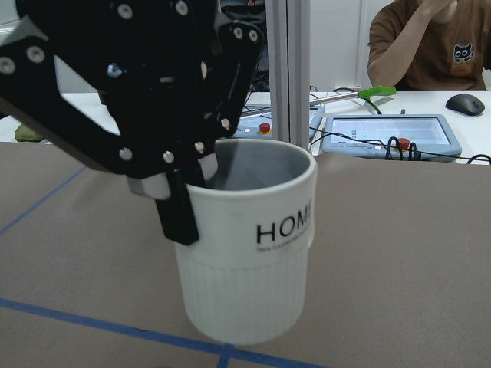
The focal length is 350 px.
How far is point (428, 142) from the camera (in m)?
0.814
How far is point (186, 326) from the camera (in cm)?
36.6
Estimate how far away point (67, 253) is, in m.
0.481
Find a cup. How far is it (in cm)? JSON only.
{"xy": [242, 274], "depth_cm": 20.0}
